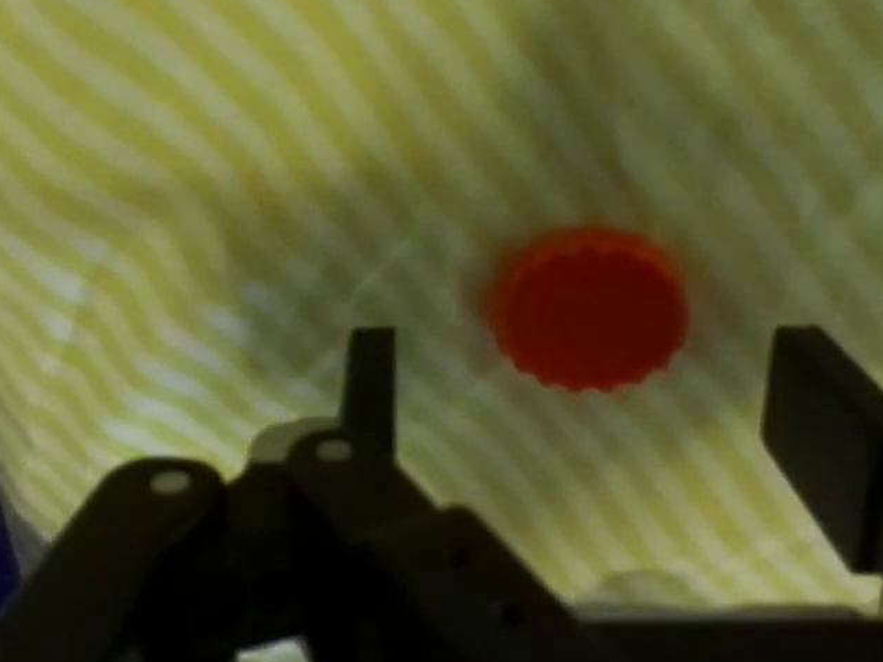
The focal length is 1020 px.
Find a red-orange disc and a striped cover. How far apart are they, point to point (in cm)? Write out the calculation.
Red-orange disc: pixel (586, 301), depth ≈ 15.8 cm
Striped cover: pixel (96, 57), depth ≈ 14.3 cm
Difference across the image ≈ 7.9 cm
Depth difference = 15.8 - 14.3 = 1.5 cm
Distance = sqrt(difference across the image^2 + depth difference^2) = sqrt(7.9^2 + 1.5^2) = 8.0 cm
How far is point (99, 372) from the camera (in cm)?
17.5
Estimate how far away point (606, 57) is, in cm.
14.2
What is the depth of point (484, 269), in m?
0.161
